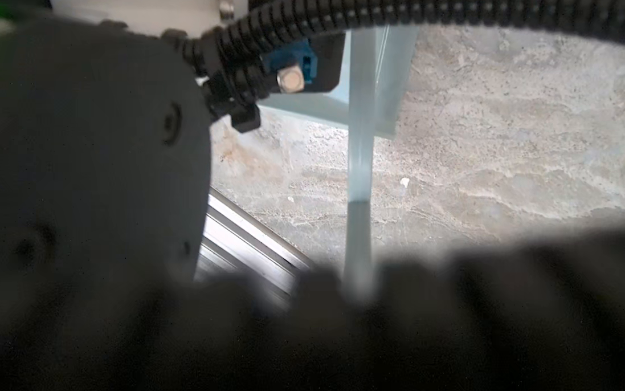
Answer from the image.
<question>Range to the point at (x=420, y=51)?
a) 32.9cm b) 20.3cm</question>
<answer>b</answer>
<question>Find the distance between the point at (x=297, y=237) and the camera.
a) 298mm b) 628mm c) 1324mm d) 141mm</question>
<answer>a</answer>
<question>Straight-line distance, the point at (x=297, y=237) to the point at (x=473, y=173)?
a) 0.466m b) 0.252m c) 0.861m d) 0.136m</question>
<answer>d</answer>
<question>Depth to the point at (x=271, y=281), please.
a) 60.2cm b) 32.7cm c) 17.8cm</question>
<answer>b</answer>
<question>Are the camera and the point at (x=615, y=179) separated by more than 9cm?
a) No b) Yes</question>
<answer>b</answer>
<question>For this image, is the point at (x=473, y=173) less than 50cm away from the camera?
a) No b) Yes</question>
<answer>b</answer>
